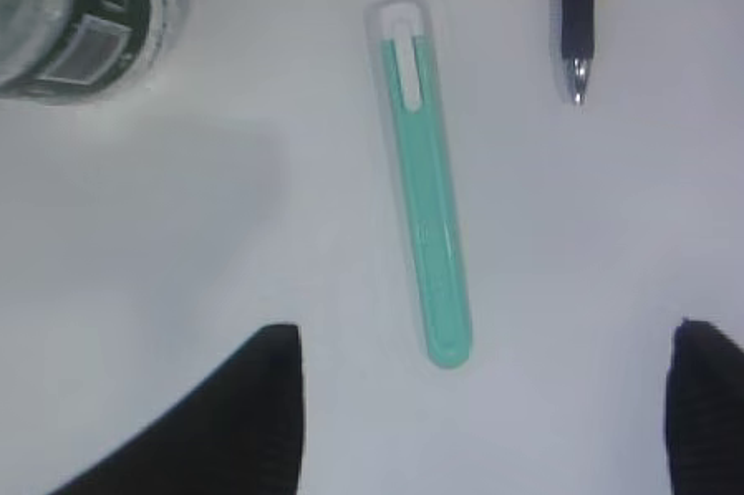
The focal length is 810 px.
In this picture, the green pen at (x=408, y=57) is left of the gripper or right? Left
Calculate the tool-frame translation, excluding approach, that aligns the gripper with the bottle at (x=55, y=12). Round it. Left: 10 centimetres, then up: 4 centimetres
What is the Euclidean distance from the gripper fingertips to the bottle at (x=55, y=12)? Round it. Approx. 14 centimetres
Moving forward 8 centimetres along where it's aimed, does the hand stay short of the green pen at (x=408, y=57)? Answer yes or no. Yes
